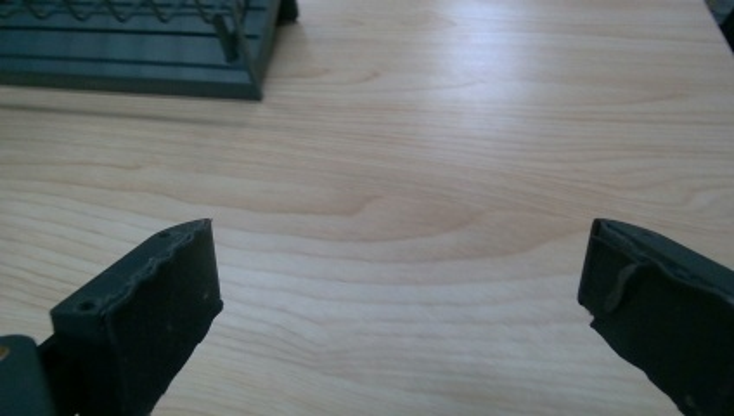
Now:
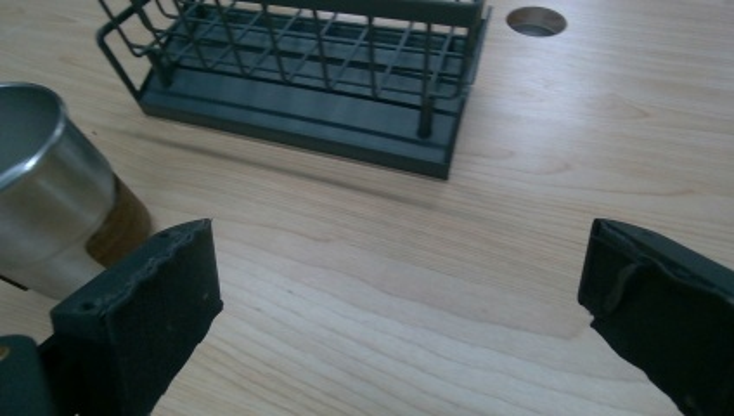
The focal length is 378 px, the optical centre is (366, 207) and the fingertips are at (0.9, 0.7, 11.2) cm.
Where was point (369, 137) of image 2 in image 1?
[179, 70]
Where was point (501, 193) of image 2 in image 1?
[311, 104]
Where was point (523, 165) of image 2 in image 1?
[335, 79]
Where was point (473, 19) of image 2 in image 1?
out of view
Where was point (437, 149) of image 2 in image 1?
[241, 71]
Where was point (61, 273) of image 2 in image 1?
out of view
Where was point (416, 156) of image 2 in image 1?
[222, 80]
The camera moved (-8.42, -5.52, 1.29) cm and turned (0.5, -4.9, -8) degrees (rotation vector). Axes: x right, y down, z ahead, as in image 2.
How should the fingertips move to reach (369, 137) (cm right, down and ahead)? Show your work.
Match in image 1: (179, 70)
Lens distortion: small
With the camera's turn undone = (179, 70) rotated by (-0.5, 4.9, 8) degrees = (238, 57)
Parallax in x = 238 - 369 = -131 px
Pixels from centre = 238 - 366 = -128 px
Depth = (focal length × move right - pixels from centre × move ahead) / parallax = (378 × (-8.42) - (-128) × 1.29) / (-131) = (-3182.76 - (-165.12)) / (-131) = -3017.64 / (-131) = 23.0 cm
Right of the camera = (x - centre x) × depth / focal length = (369 - 366) × 23.0 / 378 = 0.2 cm
Down from the camera = (y - centre y) × depth / focal length = (137 - 207) × 23.0 / 378 = -4.3 cm
Offset = (right, down, depth) - fingertips = (0.2, -4.3, 23.0) - (0.9, 0.7, 11.2) = (-0.7, -5.0, 11.8) cm
Between the fingers? no
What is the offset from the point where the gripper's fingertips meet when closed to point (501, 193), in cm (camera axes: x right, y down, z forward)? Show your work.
Match in image 1: (311, 104)
Lens distortion: small
With the camera's turn undone = (311, 104) rotated by (-0.5, 4.9, 8) degrees = (358, 104)
Parallax in x = 358 - 501 = -143 px
Pixels from centre = 358 - 366 = -8 px
Depth = (focal length × move right - pixels from centre × move ahead) / parallax = (378 × (-8.42) - (-8) × 1.29) / (-143) = (-3182.76 - (-10.32)) / (-143) = -3172.44 / (-143) = 22.2 cm
Right of the camera = (x - centre x) × depth / focal length = (501 - 366) × 22.2 / 378 = 7.9 cm
Down from the camera = (y - centre y) × depth / focal length = (193 - 207) × 22.2 / 378 = -0.8 cm
Offset = (right, down, depth) - fingertips = (7.9, -0.8, 22.2) - (0.9, 0.7, 11.2) = (7.0, -1.5, 11.0) cm
Between the fingers? no
